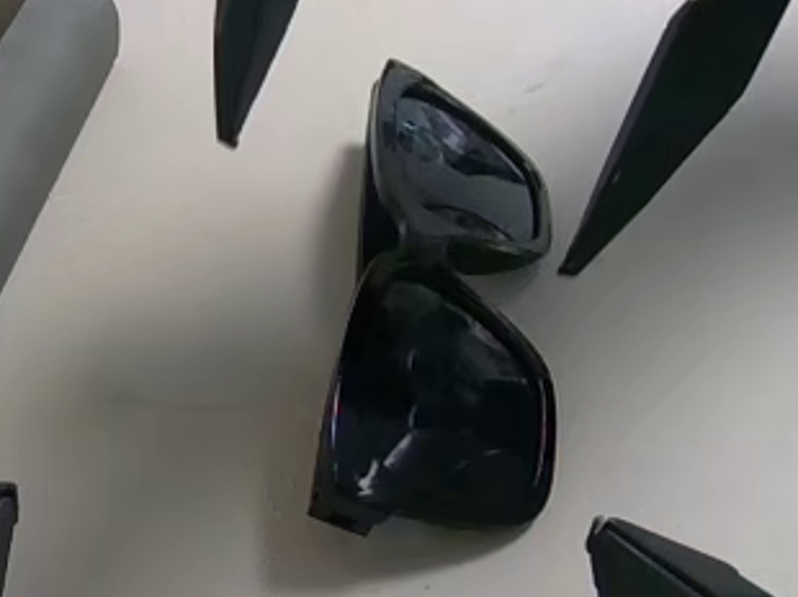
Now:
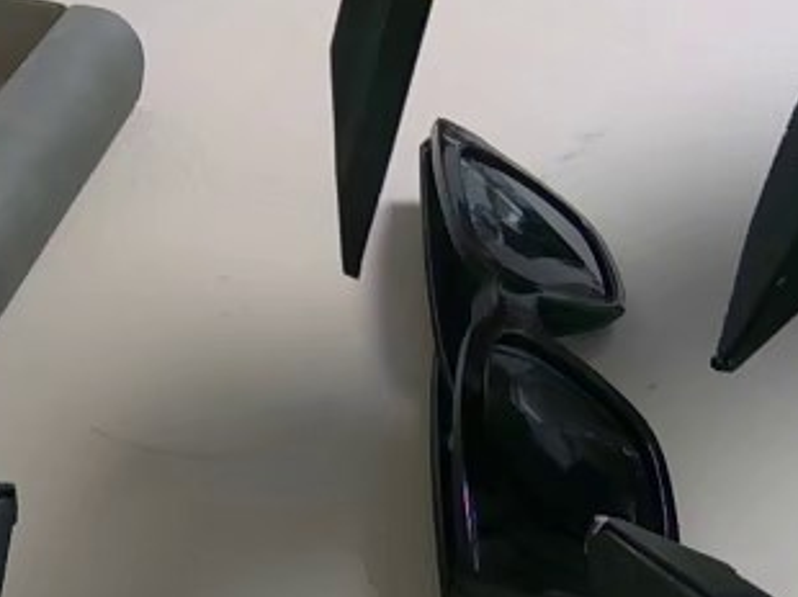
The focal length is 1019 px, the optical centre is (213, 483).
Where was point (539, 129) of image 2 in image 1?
[508, 60]
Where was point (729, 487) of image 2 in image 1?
[695, 403]
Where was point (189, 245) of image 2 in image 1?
[176, 203]
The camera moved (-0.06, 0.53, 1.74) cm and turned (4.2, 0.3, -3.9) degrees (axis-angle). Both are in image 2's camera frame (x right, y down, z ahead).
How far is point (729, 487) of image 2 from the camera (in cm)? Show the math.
Same point in image 1: (695, 403)
Lens distortion: small
Without the rotation = (695, 403) rotated by (-4.2, -0.3, 3.9) degrees = (689, 511)
Disparity in x = 689 - 729 = -40 px
Pixels from centre = 689 - 213 = 476 px
Depth = (focal length × move right - pixels from centre × move ahead) / disparity = (1019 × (-0.06) - 476 × 1.74) / (-40) = (-61.14 - 828.24) / (-40) = -889.38 / (-40) = 22.2 cm
